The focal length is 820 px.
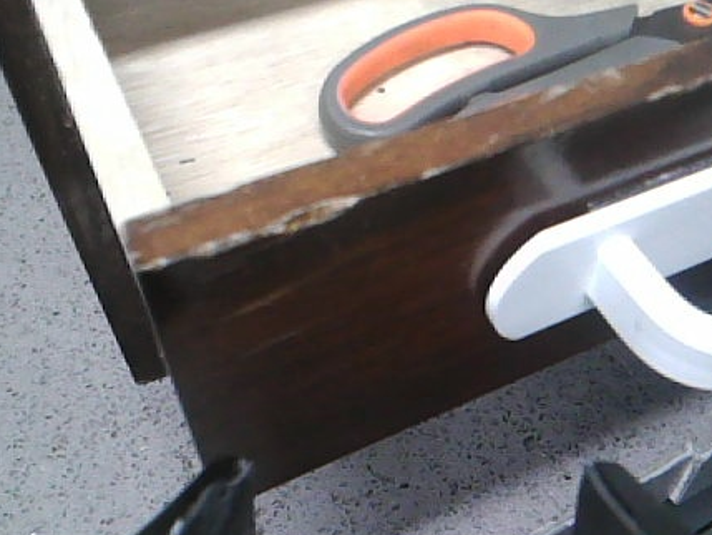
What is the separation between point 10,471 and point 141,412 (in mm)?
46

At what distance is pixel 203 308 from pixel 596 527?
0.061m

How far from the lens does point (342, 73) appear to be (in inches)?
10.25

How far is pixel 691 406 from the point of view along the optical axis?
292 millimetres

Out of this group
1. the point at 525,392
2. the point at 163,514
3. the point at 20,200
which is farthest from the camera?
the point at 20,200

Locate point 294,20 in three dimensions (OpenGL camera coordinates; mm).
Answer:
(-21, 87, -295)

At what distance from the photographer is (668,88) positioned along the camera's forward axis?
130 millimetres

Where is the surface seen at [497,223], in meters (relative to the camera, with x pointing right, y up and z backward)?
(0.023, 0.007, -0.133)

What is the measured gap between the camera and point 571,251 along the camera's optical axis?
0.138 m

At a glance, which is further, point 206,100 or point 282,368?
point 206,100

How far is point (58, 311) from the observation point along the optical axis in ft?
1.125

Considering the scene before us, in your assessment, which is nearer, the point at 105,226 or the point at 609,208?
the point at 609,208

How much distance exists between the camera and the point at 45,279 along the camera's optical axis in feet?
1.163

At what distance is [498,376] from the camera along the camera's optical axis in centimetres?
16.8

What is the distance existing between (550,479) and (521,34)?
15.2cm

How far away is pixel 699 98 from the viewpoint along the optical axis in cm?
13.4

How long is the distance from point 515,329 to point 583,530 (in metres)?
0.048

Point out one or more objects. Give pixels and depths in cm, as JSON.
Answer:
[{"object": "pulled-out dark brown wooden drawer", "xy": [369, 308], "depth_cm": 13.4}, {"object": "orange-and-grey-handled scissors", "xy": [553, 49], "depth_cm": 26.1}]
